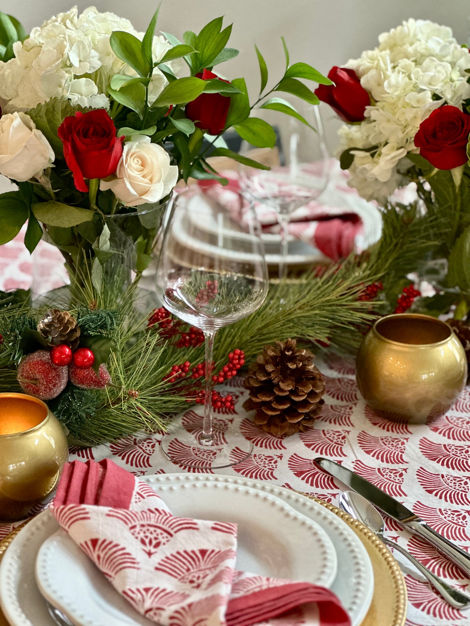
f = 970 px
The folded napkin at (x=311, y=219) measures 101 mm across.
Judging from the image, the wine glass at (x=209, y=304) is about 236 mm long.
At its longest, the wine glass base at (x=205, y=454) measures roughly 80 mm.
